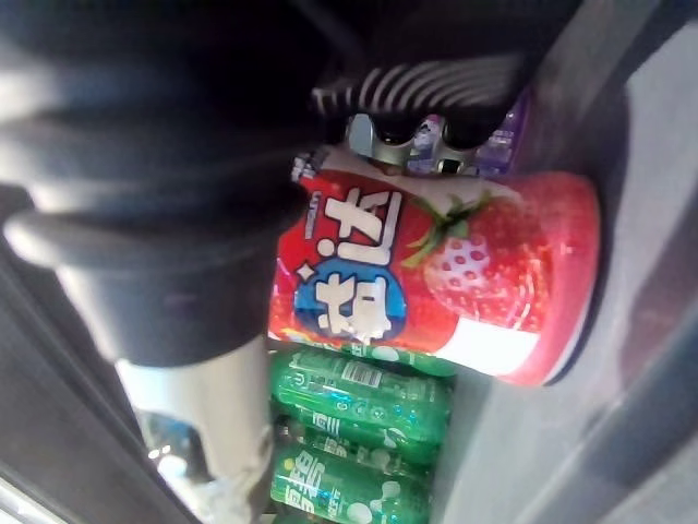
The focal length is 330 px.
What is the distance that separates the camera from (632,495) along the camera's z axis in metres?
0.07

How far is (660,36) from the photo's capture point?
0.224 feet

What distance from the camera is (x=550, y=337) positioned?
0.08 meters

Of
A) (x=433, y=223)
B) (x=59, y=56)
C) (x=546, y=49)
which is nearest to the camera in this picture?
(x=59, y=56)

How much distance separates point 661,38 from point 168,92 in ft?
0.32

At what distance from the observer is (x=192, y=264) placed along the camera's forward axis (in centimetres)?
5.3

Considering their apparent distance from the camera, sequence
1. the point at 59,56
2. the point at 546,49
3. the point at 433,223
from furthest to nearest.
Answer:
the point at 433,223 → the point at 546,49 → the point at 59,56

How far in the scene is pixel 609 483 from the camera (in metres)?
0.07

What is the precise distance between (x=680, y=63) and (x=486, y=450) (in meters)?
0.15

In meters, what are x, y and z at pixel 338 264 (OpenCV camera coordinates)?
(0.000, -0.003, 0.088)

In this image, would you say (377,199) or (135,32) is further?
(377,199)

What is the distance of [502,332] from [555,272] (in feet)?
0.06

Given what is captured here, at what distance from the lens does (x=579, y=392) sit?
82 mm

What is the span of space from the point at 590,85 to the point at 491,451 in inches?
5.67

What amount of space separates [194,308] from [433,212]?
0.192 ft

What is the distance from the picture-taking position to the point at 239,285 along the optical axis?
0.200 ft

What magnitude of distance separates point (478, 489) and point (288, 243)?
0.504 ft

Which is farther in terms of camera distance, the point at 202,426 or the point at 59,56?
the point at 202,426

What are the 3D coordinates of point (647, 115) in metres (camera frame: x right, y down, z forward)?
(0.066, -0.035, 0.071)

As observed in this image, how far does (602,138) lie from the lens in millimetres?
89

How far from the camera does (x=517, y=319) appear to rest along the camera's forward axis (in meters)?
0.08

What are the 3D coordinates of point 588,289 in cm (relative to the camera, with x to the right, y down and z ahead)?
(5.6, 0.3, 7.5)
